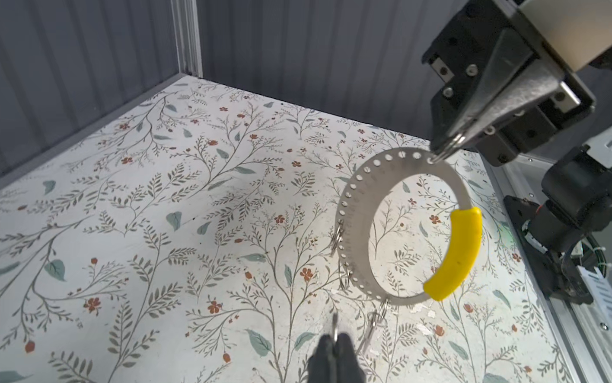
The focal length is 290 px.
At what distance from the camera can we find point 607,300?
0.38 meters

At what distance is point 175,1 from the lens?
660 millimetres

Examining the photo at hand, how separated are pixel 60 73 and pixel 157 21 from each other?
0.776ft

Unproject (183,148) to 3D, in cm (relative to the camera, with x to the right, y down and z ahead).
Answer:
(-20.0, -6.7, 50.6)

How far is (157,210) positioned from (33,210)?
132 mm

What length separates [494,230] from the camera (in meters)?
0.46

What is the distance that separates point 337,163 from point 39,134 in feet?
1.50

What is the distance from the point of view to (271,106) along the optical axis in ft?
2.14

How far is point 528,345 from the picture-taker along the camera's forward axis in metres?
0.32

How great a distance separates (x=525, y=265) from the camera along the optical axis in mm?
414

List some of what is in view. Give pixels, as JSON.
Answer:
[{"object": "keyring", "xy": [360, 185]}]

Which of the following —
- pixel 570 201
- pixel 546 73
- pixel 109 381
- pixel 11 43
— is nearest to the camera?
pixel 546 73

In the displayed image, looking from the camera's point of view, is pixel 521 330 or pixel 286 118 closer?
pixel 521 330

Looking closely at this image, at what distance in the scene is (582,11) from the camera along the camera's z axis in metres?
0.14

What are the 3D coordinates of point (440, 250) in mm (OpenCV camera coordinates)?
(200, 81, 414)

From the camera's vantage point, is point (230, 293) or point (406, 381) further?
point (230, 293)

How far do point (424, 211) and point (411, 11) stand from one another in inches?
15.28

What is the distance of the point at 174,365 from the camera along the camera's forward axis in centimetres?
27.8
